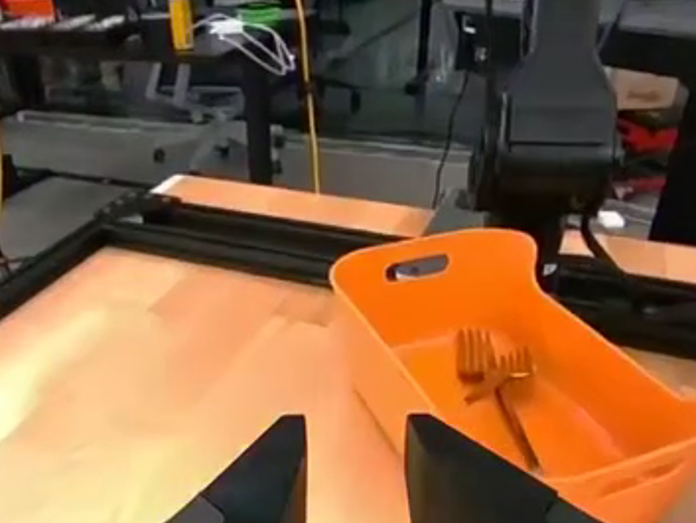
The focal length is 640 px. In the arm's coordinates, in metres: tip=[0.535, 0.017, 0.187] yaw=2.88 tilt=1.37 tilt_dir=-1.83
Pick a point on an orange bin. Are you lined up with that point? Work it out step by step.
Orange bin: at (627, 437)
Spot straight below the gripper: below the image
Gap right in the image: about 0.173 m
Gap up in the image: about 0.185 m
Image right, in the arm's axes = (cos(yaw), sin(yaw)) = (cos(2.88), sin(2.88)) = (-0.966, 0.259)
Image up, in the arm's axes = (-sin(yaw), cos(yaw)) = (-0.259, -0.966)
Move = gap right * image right + gap up * image up = 0.173 * (-0.966, 0.259) + 0.185 * (-0.259, -0.966) = (-0.215, -0.134) m
New position = tip + move = (0.535, 0.017) + (-0.215, -0.134) = (0.320, -0.117) m
Length of the move = sqrt((-0.215)^2 + (-0.134)^2) = 0.253 m
Lined up (within 0.02 m)? 0.253 >= 0.02, so no
